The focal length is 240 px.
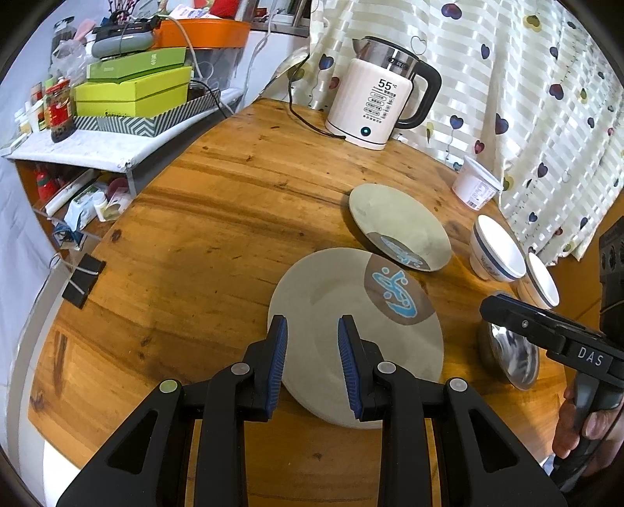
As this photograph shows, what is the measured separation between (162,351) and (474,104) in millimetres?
858

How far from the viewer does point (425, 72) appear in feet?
1.13

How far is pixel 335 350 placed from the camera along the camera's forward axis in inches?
6.67

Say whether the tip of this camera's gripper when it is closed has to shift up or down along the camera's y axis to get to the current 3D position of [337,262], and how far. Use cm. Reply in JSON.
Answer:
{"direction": "up", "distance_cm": 3.4}

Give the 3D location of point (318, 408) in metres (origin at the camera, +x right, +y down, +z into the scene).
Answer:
(0.005, 0.093, 0.133)

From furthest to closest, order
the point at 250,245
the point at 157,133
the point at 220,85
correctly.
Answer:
the point at 220,85
the point at 157,133
the point at 250,245

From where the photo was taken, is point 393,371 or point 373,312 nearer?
point 393,371

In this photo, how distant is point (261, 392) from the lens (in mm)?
72

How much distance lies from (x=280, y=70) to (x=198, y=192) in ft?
1.42

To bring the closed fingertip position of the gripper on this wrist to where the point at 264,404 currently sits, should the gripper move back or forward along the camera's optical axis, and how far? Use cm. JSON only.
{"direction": "back", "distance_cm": 6.2}

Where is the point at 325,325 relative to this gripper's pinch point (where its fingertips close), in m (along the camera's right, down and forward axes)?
(0.012, 0.014, 0.048)

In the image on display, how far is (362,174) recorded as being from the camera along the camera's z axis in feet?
1.19

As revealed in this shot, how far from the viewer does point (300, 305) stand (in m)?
0.18

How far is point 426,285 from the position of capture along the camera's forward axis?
0.816 ft

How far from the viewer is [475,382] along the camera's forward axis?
0.19 metres

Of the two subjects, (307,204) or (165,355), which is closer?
(165,355)

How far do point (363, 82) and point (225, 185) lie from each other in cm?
33.1

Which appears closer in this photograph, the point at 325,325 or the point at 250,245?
the point at 325,325

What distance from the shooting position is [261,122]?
400mm

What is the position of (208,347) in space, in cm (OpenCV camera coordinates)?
(-7.2, 6.1, 15.1)

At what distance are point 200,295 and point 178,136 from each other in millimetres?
361

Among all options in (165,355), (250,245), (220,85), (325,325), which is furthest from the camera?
(220,85)

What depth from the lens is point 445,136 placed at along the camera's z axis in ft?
1.88

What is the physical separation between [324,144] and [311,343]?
35.9cm

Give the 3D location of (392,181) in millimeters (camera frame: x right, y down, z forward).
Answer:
(141, -138, 381)

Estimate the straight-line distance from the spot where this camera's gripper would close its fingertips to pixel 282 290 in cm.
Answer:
5.2

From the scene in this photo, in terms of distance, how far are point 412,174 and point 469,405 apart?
471 mm
